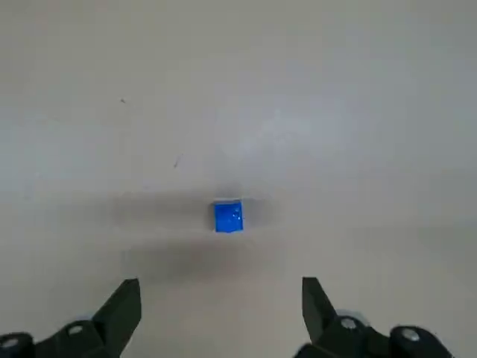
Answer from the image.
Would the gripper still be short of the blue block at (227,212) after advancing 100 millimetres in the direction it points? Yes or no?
Yes.
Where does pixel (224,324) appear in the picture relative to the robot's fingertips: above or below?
Below.
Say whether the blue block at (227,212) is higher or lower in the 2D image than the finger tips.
Higher.
